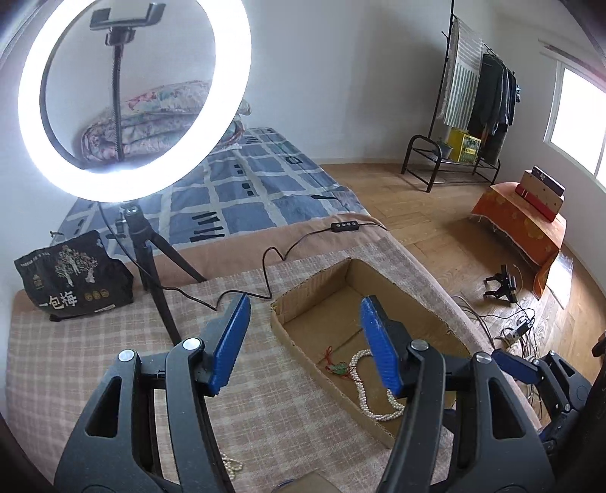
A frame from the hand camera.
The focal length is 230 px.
[INFO] point (440, 176) camera range: 1872 mm.
[INFO] farther of point (405, 359) and point (112, 273): Point (112, 273).
[INFO] extra camera distance point (470, 207) compared to point (386, 339): 1438 mm.
[INFO] camera depth of point (125, 311): 297 mm.
[INFO] depth to point (419, 238): 1100 mm.
[INFO] range point (125, 311) to point (470, 207): 2082 mm.
